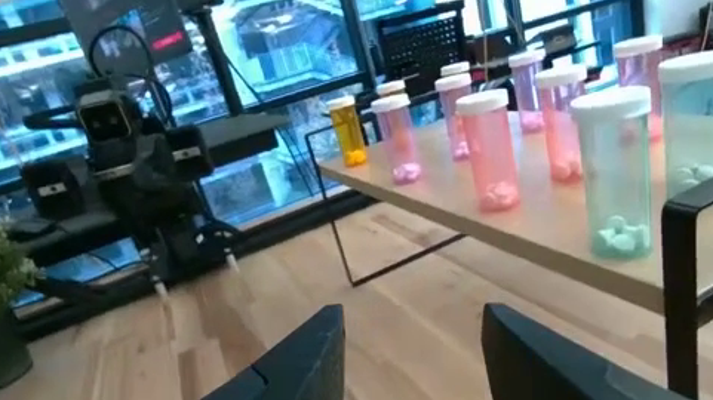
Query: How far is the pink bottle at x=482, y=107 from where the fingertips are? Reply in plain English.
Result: The pink bottle at x=482, y=107 lies roughly 16.0 centimetres from the fingertips.
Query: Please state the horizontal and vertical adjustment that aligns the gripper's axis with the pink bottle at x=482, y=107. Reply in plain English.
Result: In the tool frame, pointing the fingers straight at the pink bottle at x=482, y=107 calls for a shift of 4.2 centimetres to the right and 3.4 centimetres up.
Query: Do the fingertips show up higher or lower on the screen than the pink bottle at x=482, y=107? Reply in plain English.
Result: The fingertips are lower in the picture.
